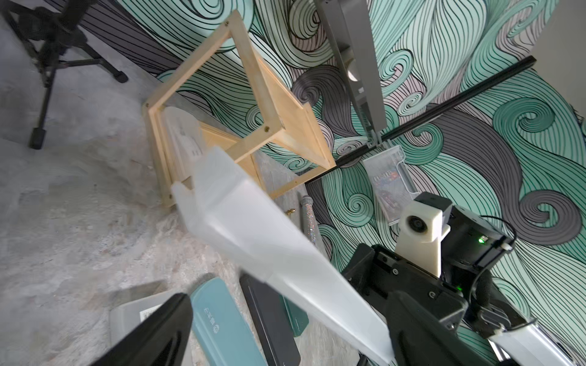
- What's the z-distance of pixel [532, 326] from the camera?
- 0.290 m.
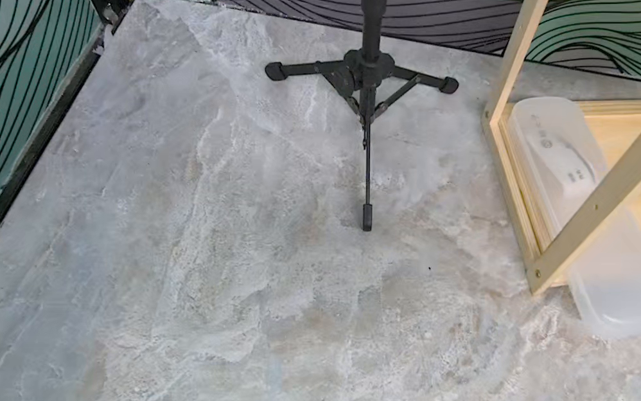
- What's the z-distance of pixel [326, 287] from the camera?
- 0.344 m.
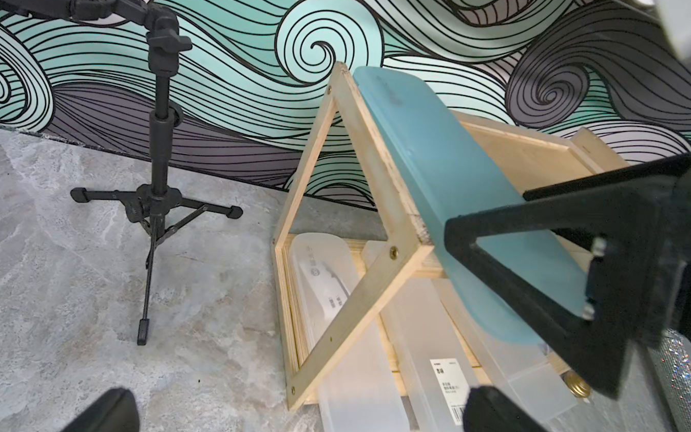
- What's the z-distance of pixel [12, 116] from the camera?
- 0.390 m.
